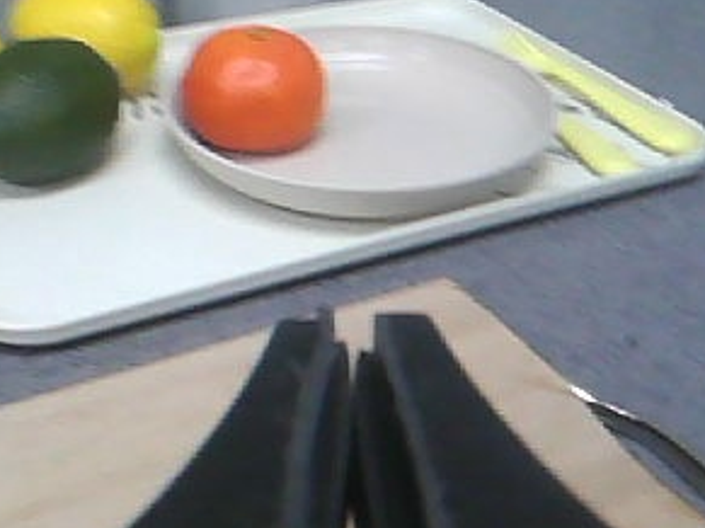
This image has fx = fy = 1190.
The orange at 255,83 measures 7 cm across.
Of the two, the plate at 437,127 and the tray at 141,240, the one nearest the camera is the tray.
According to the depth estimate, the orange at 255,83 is 56 cm from the camera.
